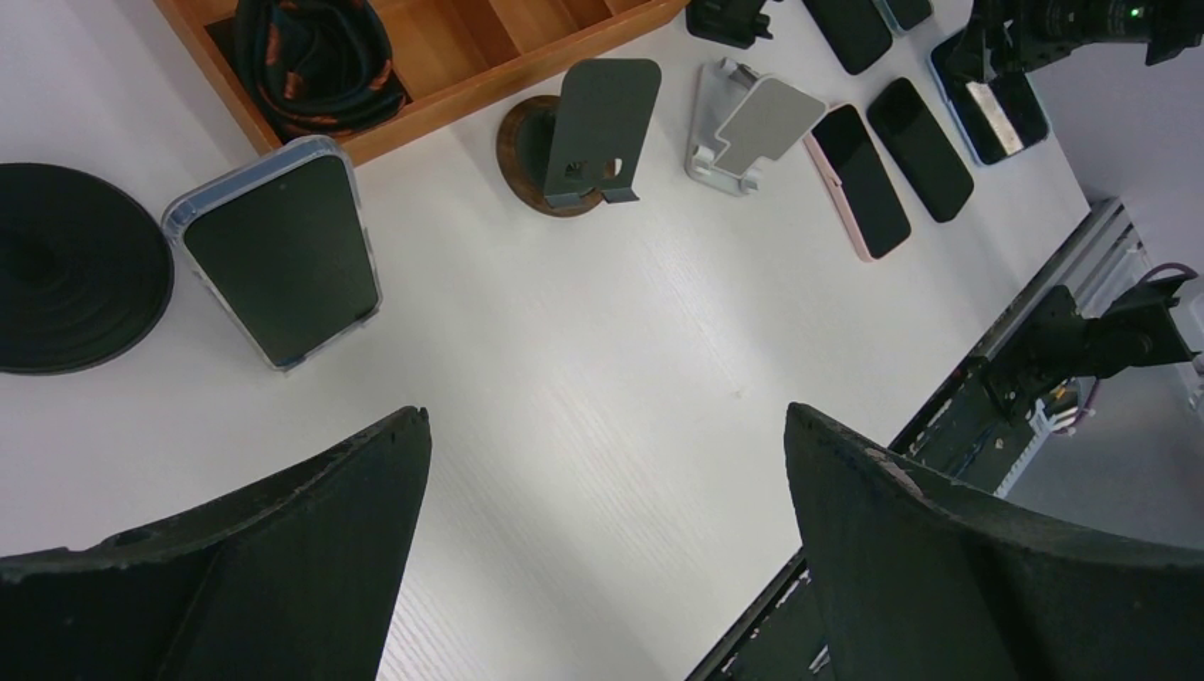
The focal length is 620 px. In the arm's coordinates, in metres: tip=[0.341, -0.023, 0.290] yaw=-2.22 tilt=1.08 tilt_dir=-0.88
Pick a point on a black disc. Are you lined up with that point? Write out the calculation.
Black disc: at (85, 256)
Going straight down, the gripper lands at: (442, 429)
Error right in the picture ~ -0.192 m
Error up in the picture ~ 0.092 m
Picture right, in the arm's axes = (cos(yaw), sin(yaw)) = (cos(-2.22), sin(-2.22)) = (-0.605, -0.797)
Picture up, in the arm's axes = (-sin(yaw), cos(yaw)) = (0.797, -0.605)
Move = error right * picture right + error up * picture up = -0.192 * (-0.605, -0.797) + 0.092 * (0.797, -0.605) = (0.189, 0.097) m
Target = tip + move = (0.341, -0.023) + (0.189, 0.097) = (0.530, 0.074) m
Distance to move = sqrt(0.189**2 + 0.097**2) = 0.212 m
Lined up (within 0.02 m)? 0.212 >= 0.02, so no
